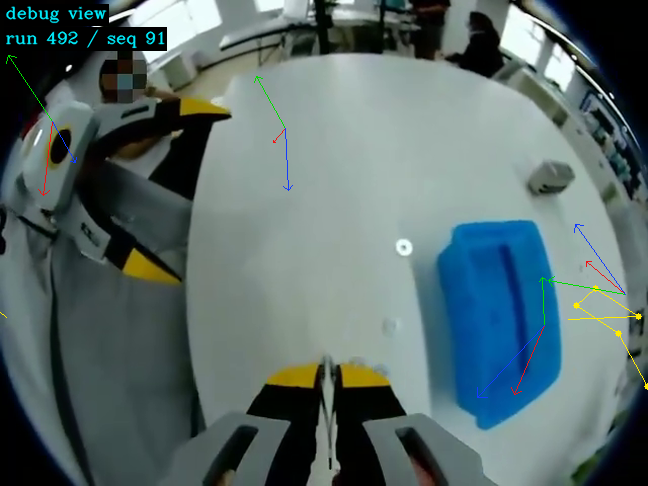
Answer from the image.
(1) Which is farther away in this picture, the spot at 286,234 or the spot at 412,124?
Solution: The spot at 412,124.
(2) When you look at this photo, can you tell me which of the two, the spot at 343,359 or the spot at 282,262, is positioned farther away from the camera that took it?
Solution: The spot at 282,262.
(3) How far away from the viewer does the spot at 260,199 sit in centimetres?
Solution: 22.2 cm.
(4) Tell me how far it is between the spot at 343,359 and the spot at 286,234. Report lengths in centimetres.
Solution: 12.9 cm.
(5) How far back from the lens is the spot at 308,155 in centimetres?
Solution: 24.0 cm.
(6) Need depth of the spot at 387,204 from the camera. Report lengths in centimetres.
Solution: 21.2 cm.
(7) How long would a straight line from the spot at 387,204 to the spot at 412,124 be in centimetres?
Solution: 16.7 cm.
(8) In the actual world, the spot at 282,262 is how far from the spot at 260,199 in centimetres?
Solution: 8.0 cm.
